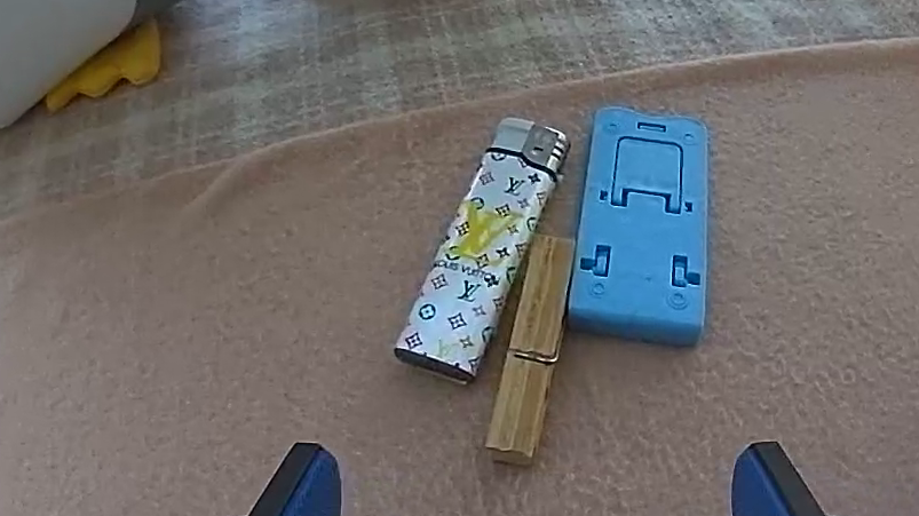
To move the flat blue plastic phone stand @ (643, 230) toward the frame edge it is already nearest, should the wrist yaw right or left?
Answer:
Left.
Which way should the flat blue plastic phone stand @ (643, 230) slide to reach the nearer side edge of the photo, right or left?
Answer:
Right.
